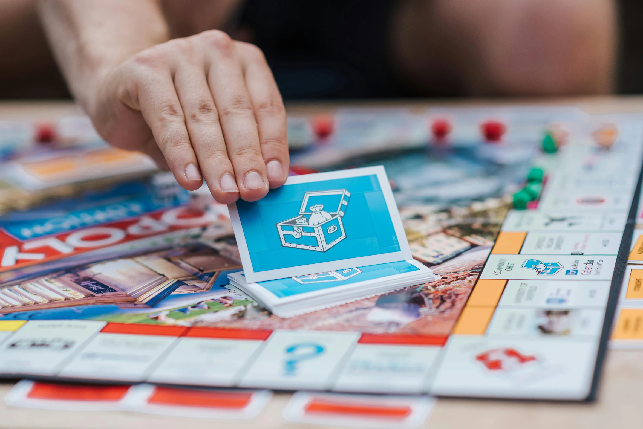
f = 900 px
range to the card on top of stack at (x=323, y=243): 46.8 cm
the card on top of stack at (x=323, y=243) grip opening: 8.6 cm
